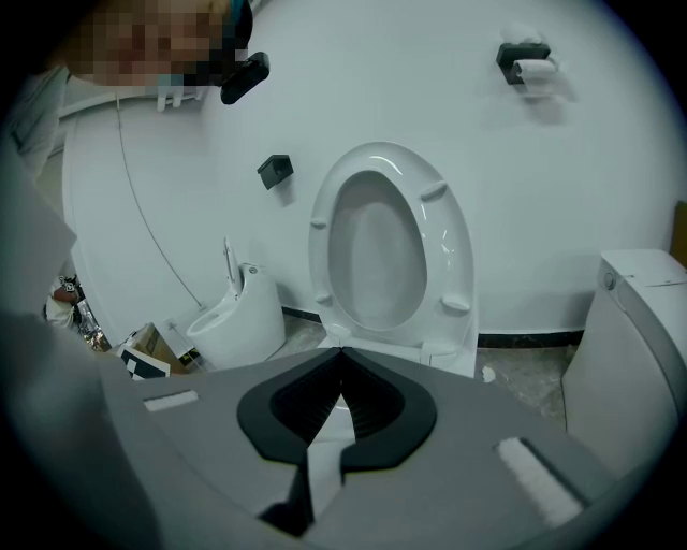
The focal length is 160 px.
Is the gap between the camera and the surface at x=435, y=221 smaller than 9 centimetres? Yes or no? No
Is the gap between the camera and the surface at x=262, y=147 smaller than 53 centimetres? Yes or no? No
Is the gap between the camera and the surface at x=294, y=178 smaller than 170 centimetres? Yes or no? Yes
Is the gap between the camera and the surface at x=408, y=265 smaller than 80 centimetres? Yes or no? Yes
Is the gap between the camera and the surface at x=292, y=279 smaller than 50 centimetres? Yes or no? No
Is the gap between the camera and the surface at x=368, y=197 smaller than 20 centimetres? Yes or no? No
